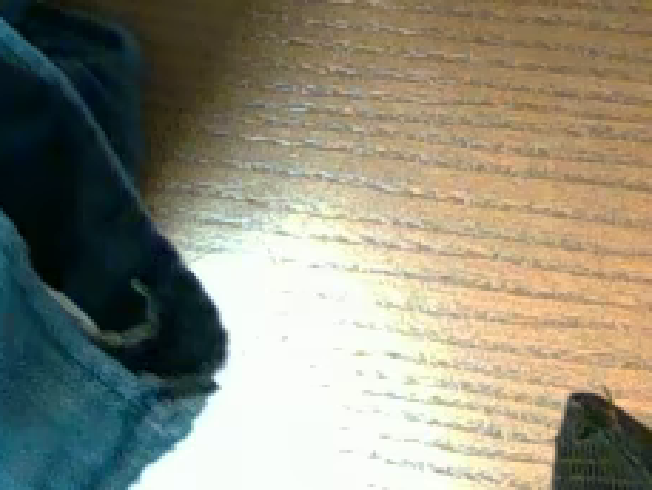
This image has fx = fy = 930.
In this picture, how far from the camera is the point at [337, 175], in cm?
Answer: 16.9 cm
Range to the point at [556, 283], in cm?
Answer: 17.5 cm
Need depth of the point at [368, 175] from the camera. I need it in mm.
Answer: 169 mm
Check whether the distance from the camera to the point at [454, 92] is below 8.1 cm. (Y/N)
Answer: N
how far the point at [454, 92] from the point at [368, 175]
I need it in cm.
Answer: 2.1 cm
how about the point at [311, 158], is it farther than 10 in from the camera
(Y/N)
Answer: N
